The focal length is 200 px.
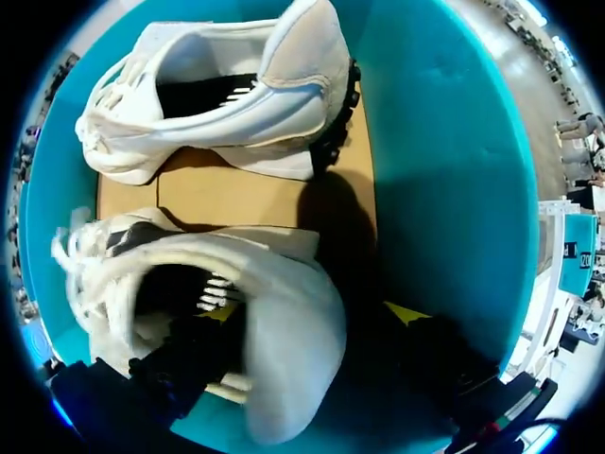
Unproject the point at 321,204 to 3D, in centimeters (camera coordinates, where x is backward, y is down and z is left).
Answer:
(-16.1, -2.2, -0.5)

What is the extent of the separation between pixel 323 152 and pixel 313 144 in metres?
0.01

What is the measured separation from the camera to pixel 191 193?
0.507 ft

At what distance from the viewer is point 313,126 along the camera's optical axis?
0.09 metres

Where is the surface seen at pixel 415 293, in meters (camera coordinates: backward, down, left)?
(-0.101, 0.036, -0.058)

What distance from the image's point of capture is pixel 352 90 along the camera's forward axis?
0.268ft

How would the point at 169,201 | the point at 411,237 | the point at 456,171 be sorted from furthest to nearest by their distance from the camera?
the point at 169,201
the point at 411,237
the point at 456,171

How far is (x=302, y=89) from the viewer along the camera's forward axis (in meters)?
0.06

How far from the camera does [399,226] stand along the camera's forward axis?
0.403 ft

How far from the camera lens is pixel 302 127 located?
89 mm

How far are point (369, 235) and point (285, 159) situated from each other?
0.299 feet

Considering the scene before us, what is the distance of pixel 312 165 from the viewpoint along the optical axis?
137mm

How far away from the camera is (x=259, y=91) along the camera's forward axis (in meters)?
0.06

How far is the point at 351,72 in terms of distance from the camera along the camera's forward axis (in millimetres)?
74

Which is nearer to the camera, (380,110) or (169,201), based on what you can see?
(380,110)

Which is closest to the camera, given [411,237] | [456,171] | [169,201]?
[456,171]

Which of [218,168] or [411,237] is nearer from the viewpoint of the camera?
[411,237]

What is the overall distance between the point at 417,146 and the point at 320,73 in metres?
0.06

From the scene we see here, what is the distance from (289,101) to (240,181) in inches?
4.11

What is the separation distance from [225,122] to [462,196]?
102 mm

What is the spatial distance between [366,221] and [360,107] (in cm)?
11.0

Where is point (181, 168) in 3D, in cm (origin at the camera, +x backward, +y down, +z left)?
(-15.3, -6.1, 12.9)

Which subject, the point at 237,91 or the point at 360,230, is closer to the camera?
the point at 237,91
